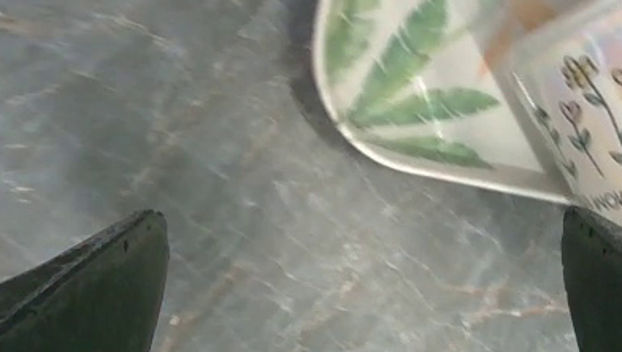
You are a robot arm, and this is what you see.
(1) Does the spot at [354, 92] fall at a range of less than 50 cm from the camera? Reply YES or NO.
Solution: YES
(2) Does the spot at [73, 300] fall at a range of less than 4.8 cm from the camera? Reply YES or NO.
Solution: NO
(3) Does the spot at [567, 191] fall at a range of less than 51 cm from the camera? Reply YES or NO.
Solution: YES
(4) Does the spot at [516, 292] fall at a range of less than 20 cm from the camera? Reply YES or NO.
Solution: NO
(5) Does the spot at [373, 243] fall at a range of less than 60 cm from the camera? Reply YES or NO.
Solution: YES
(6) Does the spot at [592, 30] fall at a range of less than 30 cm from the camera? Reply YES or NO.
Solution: YES
